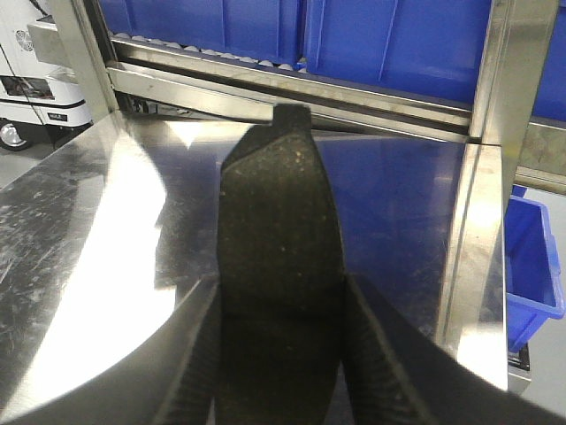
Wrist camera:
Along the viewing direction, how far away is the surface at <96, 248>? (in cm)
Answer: 47.3 cm
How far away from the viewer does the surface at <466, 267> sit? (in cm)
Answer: 40.6 cm
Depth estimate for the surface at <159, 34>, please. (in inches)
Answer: 31.8 in
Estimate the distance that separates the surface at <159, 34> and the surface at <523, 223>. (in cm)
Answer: 95.8 cm
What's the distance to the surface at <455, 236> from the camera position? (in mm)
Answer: 441 mm
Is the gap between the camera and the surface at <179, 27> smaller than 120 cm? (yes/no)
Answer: Yes
